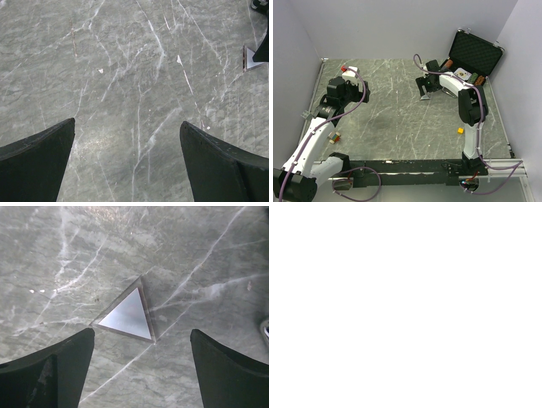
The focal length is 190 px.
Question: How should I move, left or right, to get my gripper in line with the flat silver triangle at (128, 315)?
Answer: left

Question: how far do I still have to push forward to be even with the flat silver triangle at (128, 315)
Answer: Something like 1.4 in.

